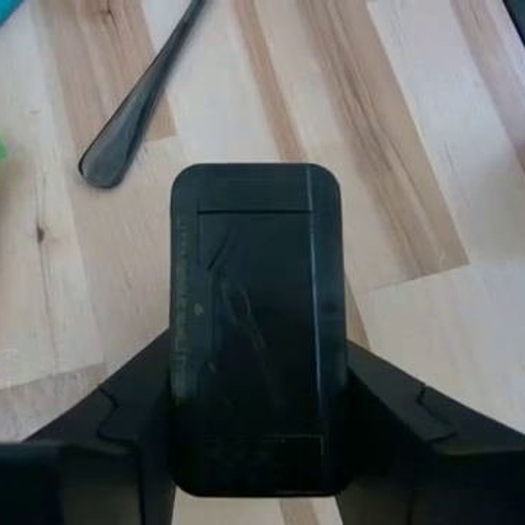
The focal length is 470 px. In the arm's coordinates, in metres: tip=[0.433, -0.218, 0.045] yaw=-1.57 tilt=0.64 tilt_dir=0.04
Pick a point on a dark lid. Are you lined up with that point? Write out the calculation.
Dark lid: at (258, 292)
Spot straight below the gripper: (250, 349)
Error right in the image ≈ 0.000 m
Error up in the image ≈ 0.005 m
Image right, in the arm's axes = (cos(yaw), sin(yaw)) = (cos(-1.57), sin(-1.57)) = (0.001, -1.000)
Image up, in the arm's axes = (-sin(yaw), cos(yaw)) = (1.000, 0.001)
Move = error right * image right + error up * image up = 0.000 * (0.001, -1.000) + 0.005 * (1.000, 0.001) = (0.005, 0.000) m
Goal = tip + move = (0.433, -0.218) + (0.005, 0.000) = (0.438, -0.218) m
Distance to move = sqrt(0.005^2 + 0.000^2) = 0.005 m
Lined up (within 0.02 m)? 0.005 < 0.02, so yes
